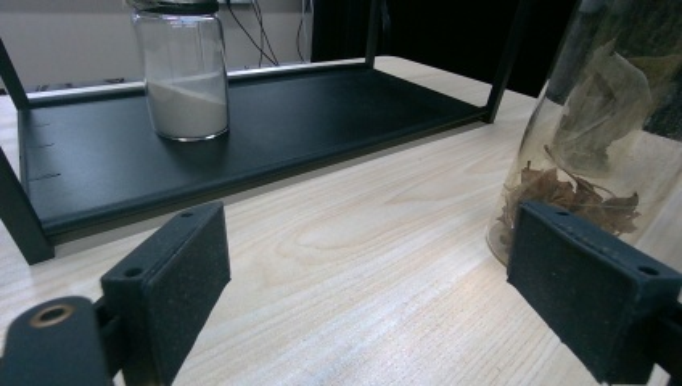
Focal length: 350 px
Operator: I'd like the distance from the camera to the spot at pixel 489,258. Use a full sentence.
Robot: The depth of the spot at pixel 489,258 is 7.6 inches.
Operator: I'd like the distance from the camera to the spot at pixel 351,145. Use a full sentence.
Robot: The depth of the spot at pixel 351,145 is 10.7 inches.
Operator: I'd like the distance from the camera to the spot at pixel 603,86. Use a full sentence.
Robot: The depth of the spot at pixel 603,86 is 5.2 inches.
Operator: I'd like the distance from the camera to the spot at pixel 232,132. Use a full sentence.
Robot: The depth of the spot at pixel 232,132 is 11.1 inches.
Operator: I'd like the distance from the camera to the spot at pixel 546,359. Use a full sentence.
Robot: The depth of the spot at pixel 546,359 is 5.6 inches.
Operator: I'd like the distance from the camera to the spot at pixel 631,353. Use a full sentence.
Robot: The depth of the spot at pixel 631,353 is 2.6 inches.
